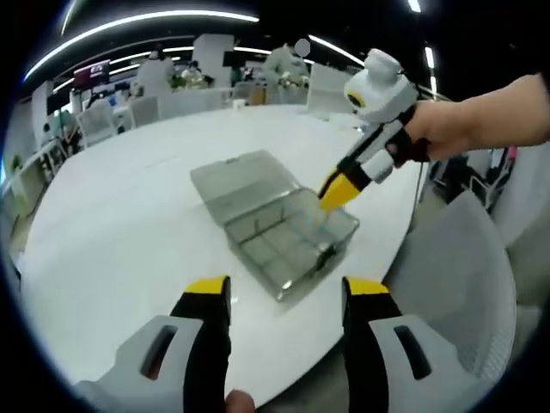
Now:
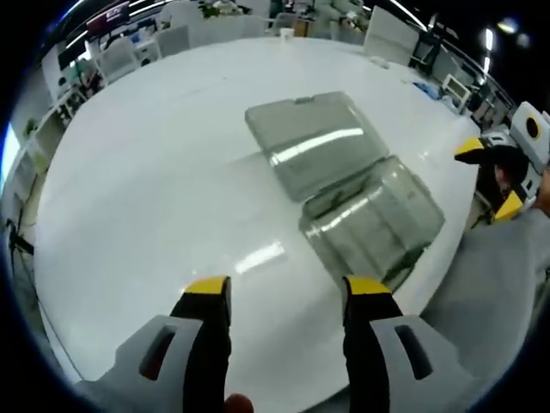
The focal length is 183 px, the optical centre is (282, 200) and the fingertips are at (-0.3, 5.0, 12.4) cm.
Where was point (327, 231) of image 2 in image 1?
[252, 250]
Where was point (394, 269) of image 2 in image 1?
[313, 270]
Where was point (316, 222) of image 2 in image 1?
[243, 245]
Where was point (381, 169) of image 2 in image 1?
[294, 199]
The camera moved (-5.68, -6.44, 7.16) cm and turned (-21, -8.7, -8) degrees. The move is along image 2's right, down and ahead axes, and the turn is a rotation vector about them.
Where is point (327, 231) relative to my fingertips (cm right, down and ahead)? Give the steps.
Match in image 1: (252, 250)
Lens distortion: small
Without the rotation = (252, 250) rotated by (21, 8.7, 8) degrees = (279, 179)
Shift in y = 179 - 231 = -52 px
Pixels from centre = 179 - 200 = -21 px
Depth = (focal length × move down - pixels from centre × move ahead) / shift = (183 × (-6.44) - (-21) × 7.16) / (-52) = (-1178.52 - (-150.36)) / (-52) = -1028.16 / (-52) = 19.8 cm
Right of the camera = (x - centre x) × depth / focal length = (327 - 282) × 19.8 / 183 = 4.9 cm
Down from the camera = (y - centre y) × depth / focal length = (231 - 200) × 19.8 / 183 = 3.4 cm
From the fingertips = (right, down, depth) - fingertips = (4.9, 3.4, 19.8) - (-0.3, 5.0, 12.4) = (5.2, -1.6, 7.4) cm
Between the fingers? no
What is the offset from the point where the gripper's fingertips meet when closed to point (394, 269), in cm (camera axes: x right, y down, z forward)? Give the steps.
Match in image 1: (313, 270)
Lens distortion: too large to triangulate
Depth ≈ 17.3 cm
Right of the camera ≈ 13.0 cm
Down from the camera ≈ 8.1 cm
From the fingertips = (right, down, depth) - fingertips = (13.0, 8.1, 17.3) - (-0.3, 5.0, 12.4) = (13.3, 3.1, 4.9) cm
Between the fingers? no
